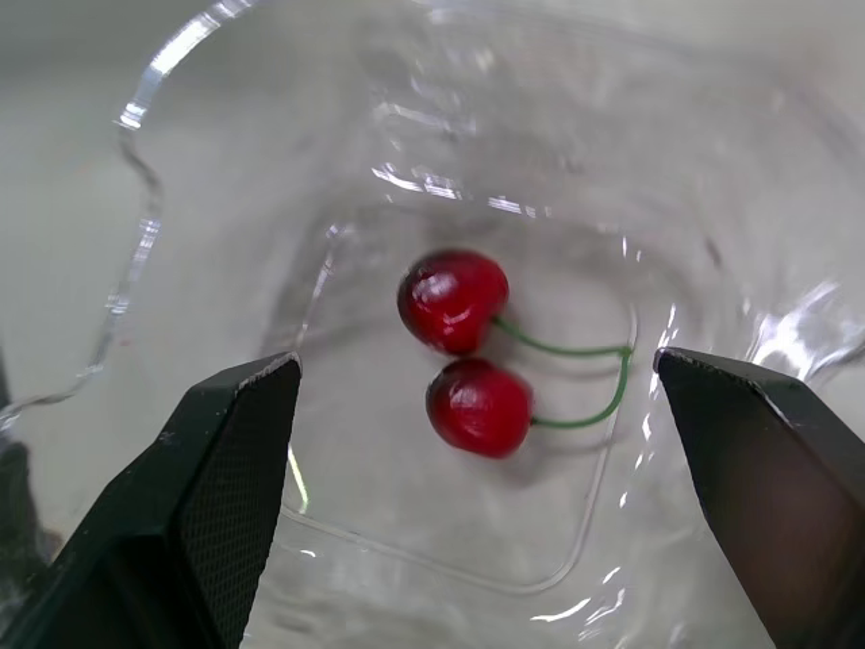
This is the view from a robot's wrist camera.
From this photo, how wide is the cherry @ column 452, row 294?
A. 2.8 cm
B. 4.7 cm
A
